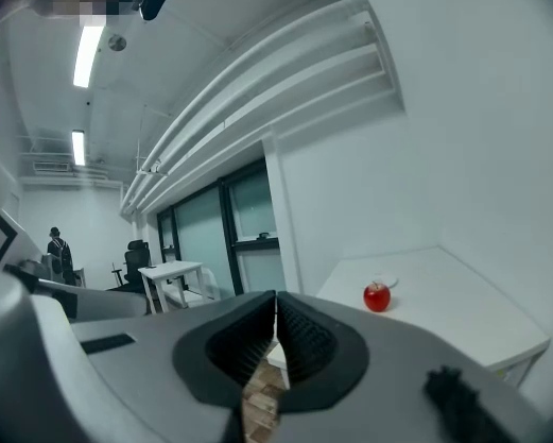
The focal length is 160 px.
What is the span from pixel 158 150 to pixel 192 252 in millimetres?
1845

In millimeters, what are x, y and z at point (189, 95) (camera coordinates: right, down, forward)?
(-1270, -1811, 1753)

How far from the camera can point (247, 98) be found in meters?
0.978

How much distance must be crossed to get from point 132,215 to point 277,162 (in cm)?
462.8

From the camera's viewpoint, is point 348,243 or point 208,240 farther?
point 208,240

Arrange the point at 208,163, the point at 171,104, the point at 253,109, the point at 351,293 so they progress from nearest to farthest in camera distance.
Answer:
the point at 351,293, the point at 253,109, the point at 208,163, the point at 171,104

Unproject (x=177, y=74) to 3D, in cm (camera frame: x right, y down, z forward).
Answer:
(-136.1, -197.7, 147.3)

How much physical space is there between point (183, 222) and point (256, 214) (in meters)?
1.842

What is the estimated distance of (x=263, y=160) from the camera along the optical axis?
62.34 inches

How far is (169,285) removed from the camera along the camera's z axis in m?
3.268

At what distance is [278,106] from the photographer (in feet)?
3.732

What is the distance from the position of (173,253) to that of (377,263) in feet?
11.964

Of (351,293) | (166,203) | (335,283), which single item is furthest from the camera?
(166,203)

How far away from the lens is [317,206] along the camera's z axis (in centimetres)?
107.6

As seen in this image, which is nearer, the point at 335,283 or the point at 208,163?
the point at 335,283

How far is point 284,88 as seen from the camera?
3.159 feet

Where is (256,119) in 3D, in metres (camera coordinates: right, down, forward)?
(-0.181, -0.906, 1.261)

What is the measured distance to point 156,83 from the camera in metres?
1.476

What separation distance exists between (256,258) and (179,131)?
1.524m

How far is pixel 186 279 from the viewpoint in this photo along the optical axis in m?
2.903

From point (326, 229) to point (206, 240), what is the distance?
6.345 feet

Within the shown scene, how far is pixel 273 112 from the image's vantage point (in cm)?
119.0

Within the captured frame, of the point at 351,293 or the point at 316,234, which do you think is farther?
the point at 316,234
